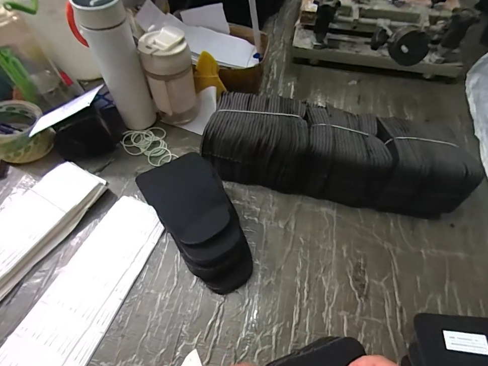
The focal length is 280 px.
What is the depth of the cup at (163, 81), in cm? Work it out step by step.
Endpoints: (157, 29), (187, 122)
Real span ≈ 17.6 cm
Apparent span = sqrt((187 - 157)^2 + (122 - 29)^2) = 98 px
Depth = focal length * real span / apparent span = 280 * 17.6 / 98 = 50.3 cm
